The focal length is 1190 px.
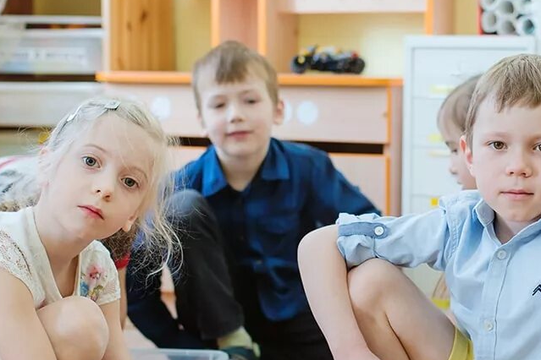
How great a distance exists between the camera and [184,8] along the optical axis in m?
3.17

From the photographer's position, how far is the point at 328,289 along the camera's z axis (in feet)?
4.65

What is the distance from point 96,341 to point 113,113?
0.84 feet

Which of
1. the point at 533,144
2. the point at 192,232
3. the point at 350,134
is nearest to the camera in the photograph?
the point at 533,144

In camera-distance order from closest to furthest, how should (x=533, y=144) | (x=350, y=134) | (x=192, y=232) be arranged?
(x=533, y=144), (x=192, y=232), (x=350, y=134)

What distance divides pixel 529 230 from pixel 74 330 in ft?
1.70

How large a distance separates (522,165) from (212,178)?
0.97 metres

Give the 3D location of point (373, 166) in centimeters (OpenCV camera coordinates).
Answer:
(23, -3, 263)

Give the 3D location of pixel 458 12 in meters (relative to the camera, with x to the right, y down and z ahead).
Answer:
(0.45, -0.40, 2.85)

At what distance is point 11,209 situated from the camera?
1.47 meters

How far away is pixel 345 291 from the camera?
4.64ft

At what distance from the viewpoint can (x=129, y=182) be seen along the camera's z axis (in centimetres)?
135

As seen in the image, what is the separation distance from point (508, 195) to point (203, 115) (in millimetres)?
948

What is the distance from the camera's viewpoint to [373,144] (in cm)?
278

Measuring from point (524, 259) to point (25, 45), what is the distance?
6.25 ft

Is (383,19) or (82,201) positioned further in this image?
(383,19)

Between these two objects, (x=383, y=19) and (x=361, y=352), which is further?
(x=383, y=19)

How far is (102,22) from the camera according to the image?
294cm

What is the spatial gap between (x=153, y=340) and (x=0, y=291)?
34.9 inches

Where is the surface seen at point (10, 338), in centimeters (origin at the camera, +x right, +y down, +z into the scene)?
(-28, 17, 127)

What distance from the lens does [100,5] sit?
3198mm

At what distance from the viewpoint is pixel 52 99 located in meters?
2.92
